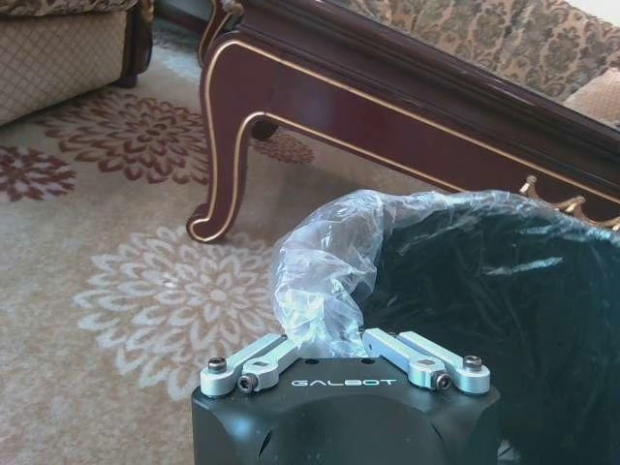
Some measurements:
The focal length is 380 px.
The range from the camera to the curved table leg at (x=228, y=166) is 28 inches.
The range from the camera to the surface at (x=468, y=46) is 84 inches.
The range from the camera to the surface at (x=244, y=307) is 28 inches.
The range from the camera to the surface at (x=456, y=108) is 25 inches.
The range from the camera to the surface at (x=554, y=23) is 82 inches.
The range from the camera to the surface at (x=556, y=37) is 82 inches.
